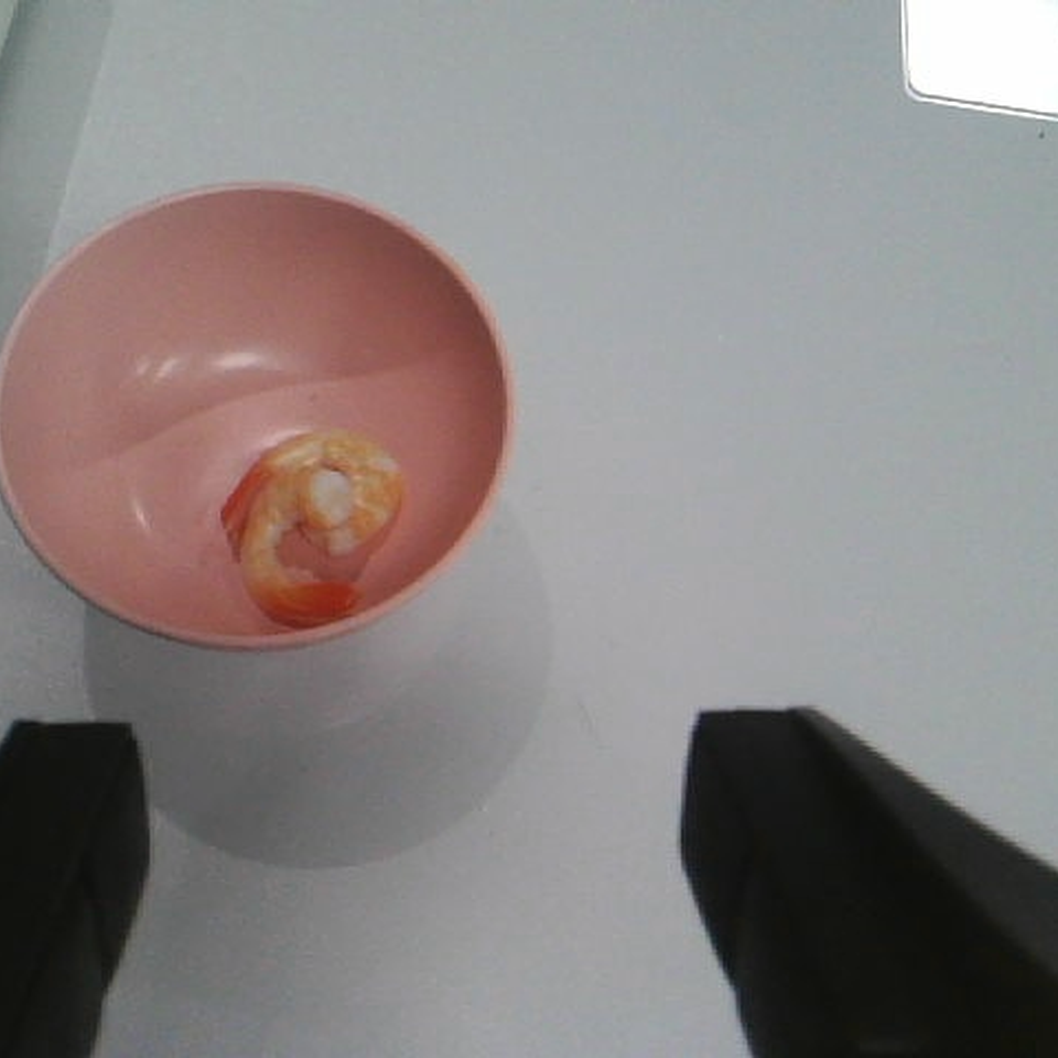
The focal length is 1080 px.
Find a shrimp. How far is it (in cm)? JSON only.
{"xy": [329, 483], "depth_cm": 30.6}
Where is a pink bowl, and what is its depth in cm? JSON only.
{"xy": [228, 320], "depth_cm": 33.1}
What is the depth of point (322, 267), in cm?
32.1
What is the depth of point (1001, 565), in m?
0.34
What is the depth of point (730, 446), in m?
0.35
